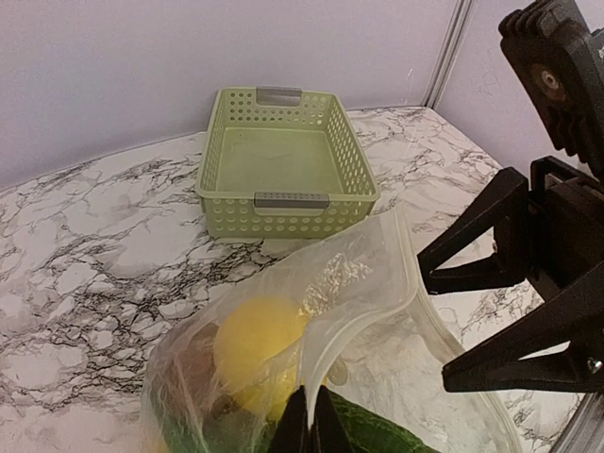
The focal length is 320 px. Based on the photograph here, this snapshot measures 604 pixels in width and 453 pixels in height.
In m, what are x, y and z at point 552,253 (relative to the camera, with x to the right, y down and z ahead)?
(0.126, 0.011, 0.131)

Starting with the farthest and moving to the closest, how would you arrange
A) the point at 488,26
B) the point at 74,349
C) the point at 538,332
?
the point at 488,26 → the point at 74,349 → the point at 538,332

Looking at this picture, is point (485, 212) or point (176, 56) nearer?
point (485, 212)

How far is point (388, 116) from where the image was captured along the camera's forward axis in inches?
27.25

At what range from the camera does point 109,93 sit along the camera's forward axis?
421mm

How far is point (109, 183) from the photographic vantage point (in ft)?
1.400

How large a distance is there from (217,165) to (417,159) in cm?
37.4

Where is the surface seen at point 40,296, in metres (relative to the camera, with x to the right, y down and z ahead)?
(-0.325, 0.078, 0.287)

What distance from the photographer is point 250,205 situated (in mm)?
346

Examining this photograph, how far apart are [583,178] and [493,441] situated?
29.4 cm

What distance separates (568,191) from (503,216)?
3.5 centimetres

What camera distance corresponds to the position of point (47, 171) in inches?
16.98

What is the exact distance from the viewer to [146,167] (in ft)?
1.510

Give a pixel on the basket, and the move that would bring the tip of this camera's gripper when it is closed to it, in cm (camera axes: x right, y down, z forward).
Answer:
(283,200), offset (-2.6, -8.7, 23.9)

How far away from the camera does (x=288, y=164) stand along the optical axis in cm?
50.3

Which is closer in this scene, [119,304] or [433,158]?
[119,304]

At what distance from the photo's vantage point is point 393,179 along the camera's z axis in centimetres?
52.6

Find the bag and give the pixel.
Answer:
(377, 274)

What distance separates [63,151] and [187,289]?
373mm
